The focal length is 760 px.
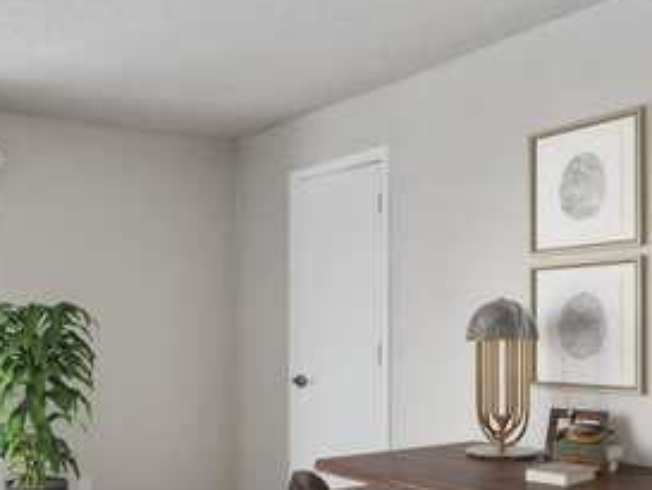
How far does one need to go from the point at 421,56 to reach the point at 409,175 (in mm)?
539

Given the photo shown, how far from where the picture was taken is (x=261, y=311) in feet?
15.5

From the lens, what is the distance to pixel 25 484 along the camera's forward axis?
3448 mm

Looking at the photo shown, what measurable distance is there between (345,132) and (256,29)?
3.62ft

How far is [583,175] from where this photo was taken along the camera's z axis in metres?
3.22

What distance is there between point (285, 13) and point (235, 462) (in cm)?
290

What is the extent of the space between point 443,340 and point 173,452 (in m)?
1.90

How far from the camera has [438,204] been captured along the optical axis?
372cm

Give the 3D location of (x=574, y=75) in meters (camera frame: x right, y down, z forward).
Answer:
(0.91, -0.62, 3.31)

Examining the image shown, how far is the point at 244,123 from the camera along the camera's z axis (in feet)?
15.1

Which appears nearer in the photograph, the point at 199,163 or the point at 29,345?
the point at 29,345

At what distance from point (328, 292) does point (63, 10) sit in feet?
6.74

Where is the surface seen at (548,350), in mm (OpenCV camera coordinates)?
(854, 436, 3265)

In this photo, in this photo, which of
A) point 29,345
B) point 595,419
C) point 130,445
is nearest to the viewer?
point 595,419

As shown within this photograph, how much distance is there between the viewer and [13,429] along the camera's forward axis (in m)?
3.41

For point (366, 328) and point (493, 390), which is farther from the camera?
point (366, 328)

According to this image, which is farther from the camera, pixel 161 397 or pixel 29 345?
pixel 161 397

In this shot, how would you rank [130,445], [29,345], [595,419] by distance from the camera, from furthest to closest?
[130,445], [29,345], [595,419]

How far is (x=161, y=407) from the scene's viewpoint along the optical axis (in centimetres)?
451

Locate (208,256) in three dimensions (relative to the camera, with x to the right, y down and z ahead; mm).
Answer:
(-754, 77, 4846)

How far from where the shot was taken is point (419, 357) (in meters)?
3.72

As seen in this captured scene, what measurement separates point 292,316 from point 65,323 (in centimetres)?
140

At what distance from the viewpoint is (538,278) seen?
10.9 feet
